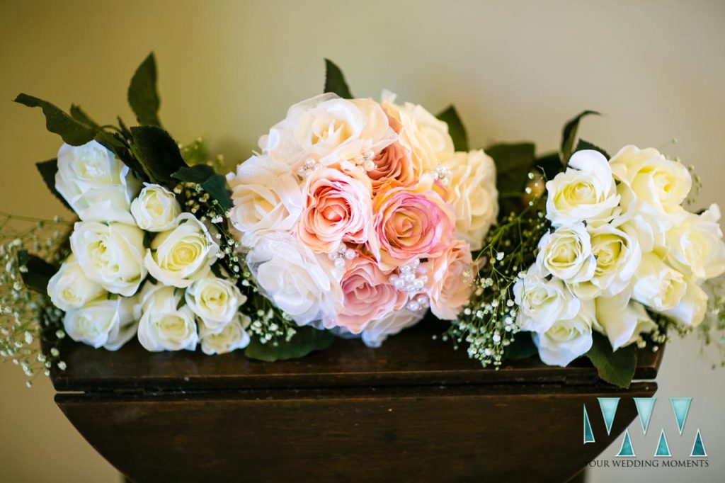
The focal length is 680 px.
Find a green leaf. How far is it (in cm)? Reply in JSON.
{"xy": [291, 348], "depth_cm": 55.2}
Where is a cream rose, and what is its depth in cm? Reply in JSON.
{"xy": [473, 195], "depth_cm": 55.6}
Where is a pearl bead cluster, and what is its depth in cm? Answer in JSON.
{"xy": [412, 285], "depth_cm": 51.7}
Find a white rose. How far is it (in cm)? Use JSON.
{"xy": [328, 130], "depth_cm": 50.4}
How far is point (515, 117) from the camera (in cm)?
67.2
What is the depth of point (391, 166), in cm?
51.1
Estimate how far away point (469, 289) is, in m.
0.550
